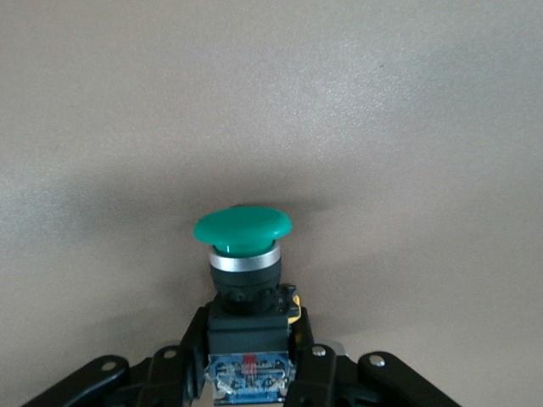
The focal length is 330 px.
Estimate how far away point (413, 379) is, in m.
0.098
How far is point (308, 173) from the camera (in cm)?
14.5
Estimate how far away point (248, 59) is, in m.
0.137
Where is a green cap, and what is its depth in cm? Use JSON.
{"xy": [240, 231], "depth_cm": 12.7}
